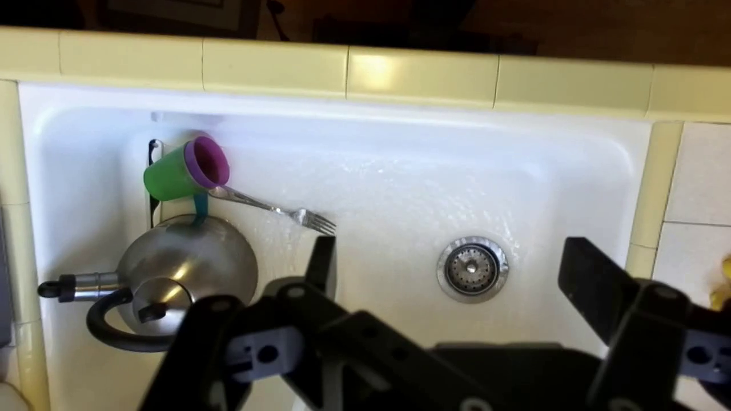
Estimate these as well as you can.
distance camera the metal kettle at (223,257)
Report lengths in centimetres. 60.3 cm
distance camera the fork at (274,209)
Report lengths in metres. 0.655 m
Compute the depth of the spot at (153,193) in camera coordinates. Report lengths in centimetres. 61.6 cm
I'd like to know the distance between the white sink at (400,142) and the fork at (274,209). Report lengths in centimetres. 22.0 cm
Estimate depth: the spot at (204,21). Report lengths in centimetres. 139.2 cm
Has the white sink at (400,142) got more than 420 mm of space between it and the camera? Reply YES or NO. YES
